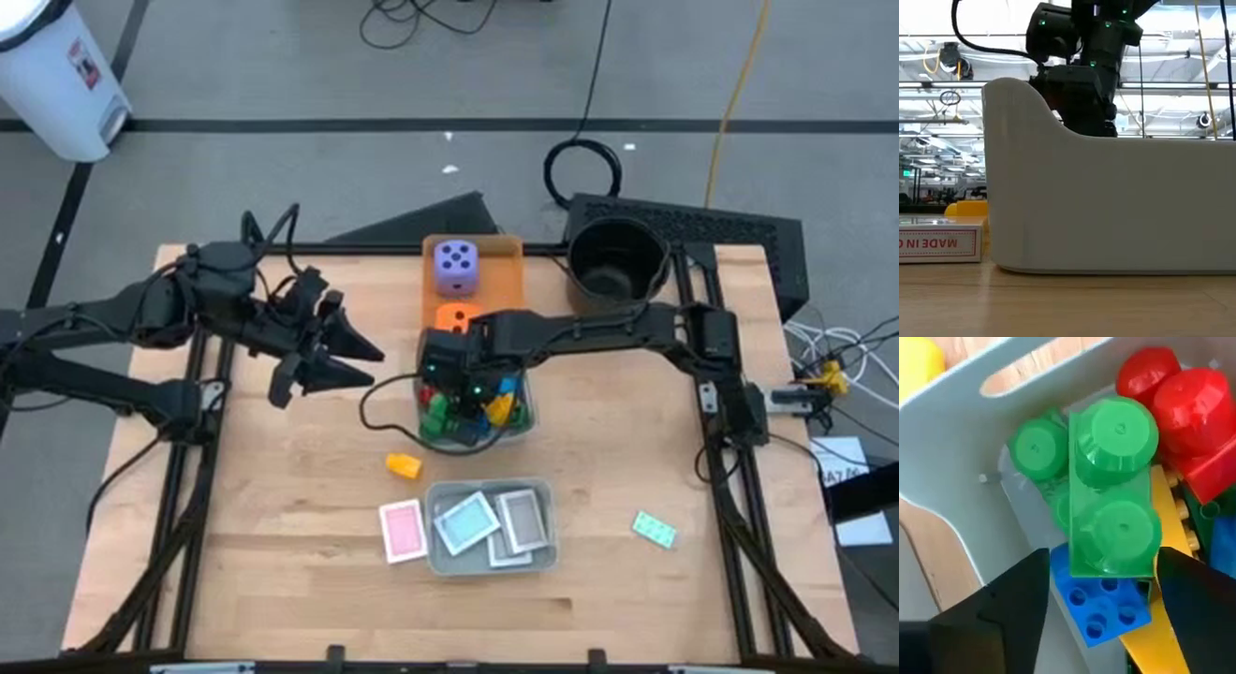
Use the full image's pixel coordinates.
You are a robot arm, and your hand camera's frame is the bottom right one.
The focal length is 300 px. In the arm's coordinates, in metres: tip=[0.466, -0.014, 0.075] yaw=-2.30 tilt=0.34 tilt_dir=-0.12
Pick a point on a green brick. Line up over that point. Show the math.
Green brick: at (1114, 497)
Where the gripper would land: (1102, 559)
Error right in the picture ≈ 0.005 m
Error up in the picture ≈ 0.023 m
Picture right, in the arm's axes = (cos(yaw), sin(yaw)) = (cos(-2.30), sin(-2.30)) = (-0.666, -0.746)
Picture up, in the arm's axes = (-sin(yaw), cos(yaw)) = (0.746, -0.666)
Move = error right · picture right + error up · picture up = 0.005 · (-0.666, -0.746) + 0.023 · (0.746, -0.666) = (0.014, -0.019) m
New position = tip + move = (0.466, -0.014) + (0.014, -0.019) = (0.480, -0.033) m
Distance to move = √(0.014² + (-0.019)²) = 0.024 m
Lined up before moving (within 0.02 m)? 0.024 ≥ 0.02, so no
